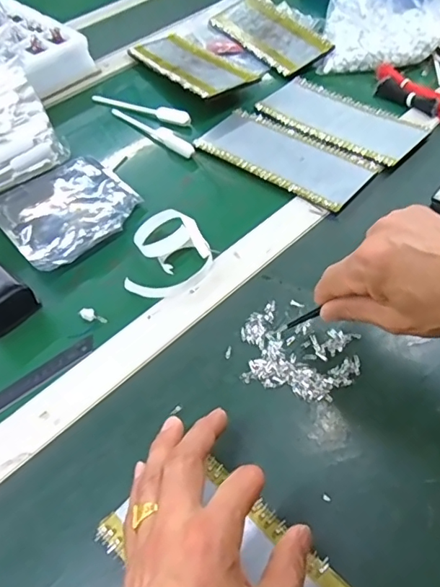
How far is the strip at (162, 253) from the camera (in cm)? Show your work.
Endpoints: (193, 219), (126, 290)
Real size ≈ 9.0 cm
Apparent size = sqrt((193 - 126)^2 + (290 - 219)^2) = 98 px
Focal length ≈ 510 px
Depth = focal length * real size / apparent size = 510 * 9.0 / 98 = 46.8 cm
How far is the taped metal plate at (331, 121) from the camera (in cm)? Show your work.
Endpoints: (272, 93), (412, 149)
Real size ≈ 17.8 cm
Apparent size = sqrt((412 - 272)^2 + (149 - 93)^2) = 151 px
Depth = focal length * real size / apparent size = 510 * 17.8 / 151 = 60.1 cm
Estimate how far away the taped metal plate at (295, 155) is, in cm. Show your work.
Endpoints: (215, 125), (357, 192)
Real size ≈ 17.4 cm
Apparent size = sqrt((357 - 215)^2 + (192 - 125)^2) = 157 px
Depth = focal length * real size / apparent size = 510 * 17.4 / 157 = 56.5 cm
